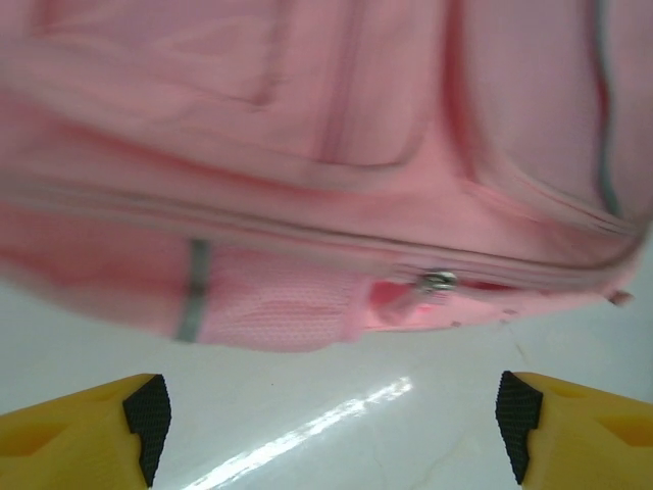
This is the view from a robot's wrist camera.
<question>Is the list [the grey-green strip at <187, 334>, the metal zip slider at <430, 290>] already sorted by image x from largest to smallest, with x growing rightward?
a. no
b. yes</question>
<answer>a</answer>
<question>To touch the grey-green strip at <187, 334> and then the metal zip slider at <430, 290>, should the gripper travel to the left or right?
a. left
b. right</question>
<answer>b</answer>
